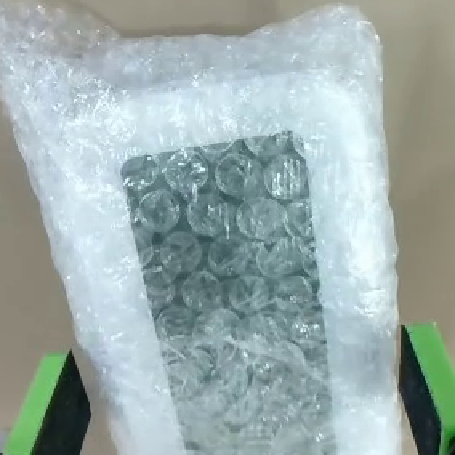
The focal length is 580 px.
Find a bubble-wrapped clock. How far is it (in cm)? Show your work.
Position in the image: (205, 169)
Edges: (63, 279), (395, 253)
Span in pixels = sqrt((395 - 63)^2 + (279 - 253)^2) = 333 px
Real span ≈ 7.7 cm
Distance = focal length * real span / span in pixels = 580 * 7.7 / 333 = 13.4 cm
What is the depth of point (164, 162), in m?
0.121
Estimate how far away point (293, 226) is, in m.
0.128
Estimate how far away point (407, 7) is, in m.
0.173
